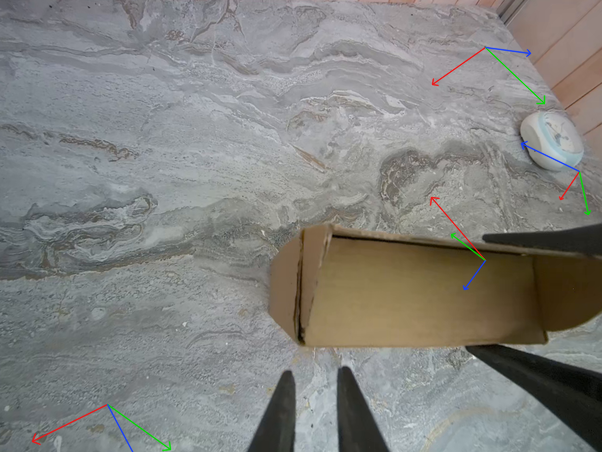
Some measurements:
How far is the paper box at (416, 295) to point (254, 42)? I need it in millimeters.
403
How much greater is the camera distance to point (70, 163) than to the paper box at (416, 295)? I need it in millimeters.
145
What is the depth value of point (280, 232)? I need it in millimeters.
298
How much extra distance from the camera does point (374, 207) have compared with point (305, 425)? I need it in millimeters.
100
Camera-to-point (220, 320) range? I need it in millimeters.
254
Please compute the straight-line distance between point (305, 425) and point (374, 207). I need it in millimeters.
235
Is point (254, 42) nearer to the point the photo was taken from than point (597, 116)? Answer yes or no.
Yes.
